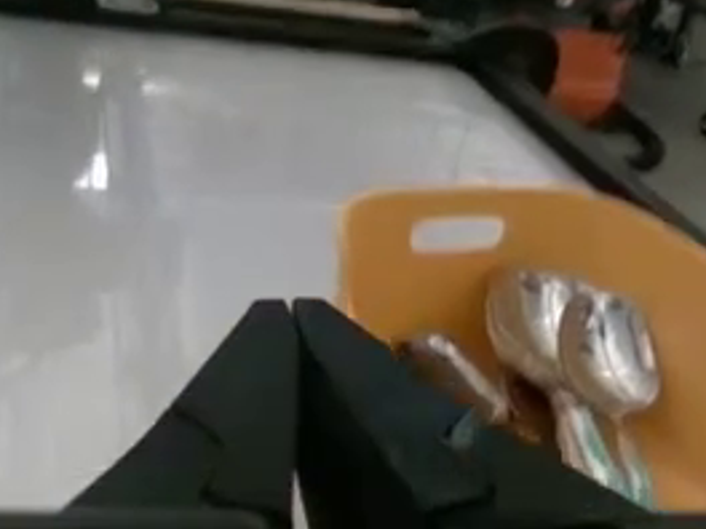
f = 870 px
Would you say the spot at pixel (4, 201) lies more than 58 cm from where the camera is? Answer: no
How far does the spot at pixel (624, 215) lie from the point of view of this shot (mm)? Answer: 379 mm
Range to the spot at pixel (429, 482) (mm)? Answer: 65 mm
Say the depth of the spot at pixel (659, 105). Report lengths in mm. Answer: 3926 mm
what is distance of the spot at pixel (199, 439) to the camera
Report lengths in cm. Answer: 6.8 cm
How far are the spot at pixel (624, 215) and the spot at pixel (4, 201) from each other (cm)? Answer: 28.8 cm
